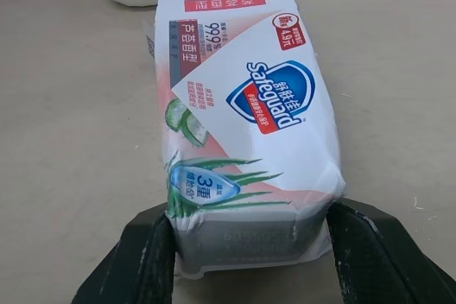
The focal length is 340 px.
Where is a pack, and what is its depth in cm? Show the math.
Pixel: (251, 145)
Opposite edges: (163, 135), (333, 120)
Span in pixels = √((333 − 163)² + (135 − 120)²) = 171 px
Physical span ≈ 5.3 cm
Depth = focal length × physical span ÷ span in pixels = 340 × 5.3 ÷ 171 = 10.5 cm
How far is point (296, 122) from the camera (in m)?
0.105
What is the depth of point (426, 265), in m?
0.065
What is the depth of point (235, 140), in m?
0.101
